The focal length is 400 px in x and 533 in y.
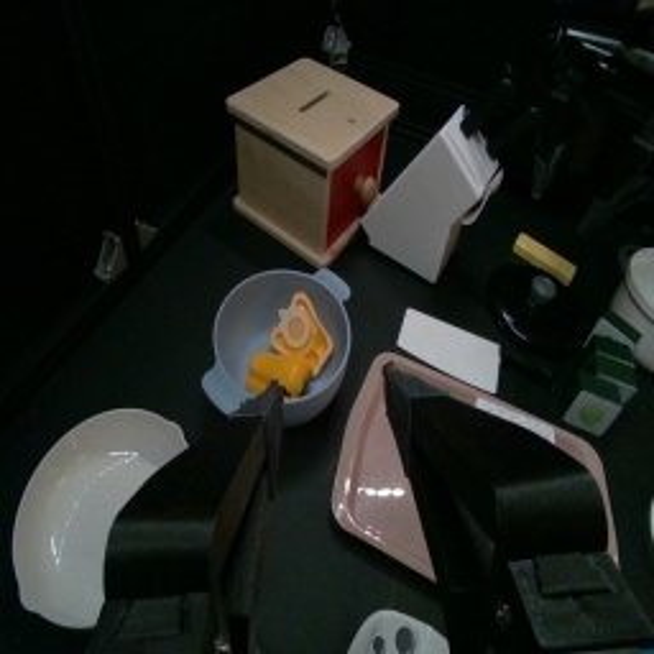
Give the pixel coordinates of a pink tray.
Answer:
(384, 499)

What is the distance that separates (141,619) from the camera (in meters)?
0.067

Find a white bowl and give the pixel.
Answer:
(106,514)

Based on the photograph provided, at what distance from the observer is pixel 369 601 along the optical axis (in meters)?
0.339

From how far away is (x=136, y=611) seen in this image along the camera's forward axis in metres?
0.068

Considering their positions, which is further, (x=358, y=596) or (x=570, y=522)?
(x=358, y=596)

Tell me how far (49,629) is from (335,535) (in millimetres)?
230

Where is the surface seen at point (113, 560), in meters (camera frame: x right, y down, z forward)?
(-0.037, 0.030, 0.069)

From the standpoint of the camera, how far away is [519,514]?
0.235 feet

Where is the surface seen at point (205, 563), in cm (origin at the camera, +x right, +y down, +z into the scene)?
(-2.1, 3.0, 6.8)

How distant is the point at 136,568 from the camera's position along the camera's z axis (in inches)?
2.70

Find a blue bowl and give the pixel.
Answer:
(243,320)

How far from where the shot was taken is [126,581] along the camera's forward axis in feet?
0.224

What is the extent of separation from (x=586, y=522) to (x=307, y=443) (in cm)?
35.2

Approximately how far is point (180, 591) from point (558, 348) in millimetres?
522

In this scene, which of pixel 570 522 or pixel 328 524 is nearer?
pixel 570 522

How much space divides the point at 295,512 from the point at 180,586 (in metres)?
0.319

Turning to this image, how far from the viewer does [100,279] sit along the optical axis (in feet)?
1.590

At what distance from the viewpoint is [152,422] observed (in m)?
0.364
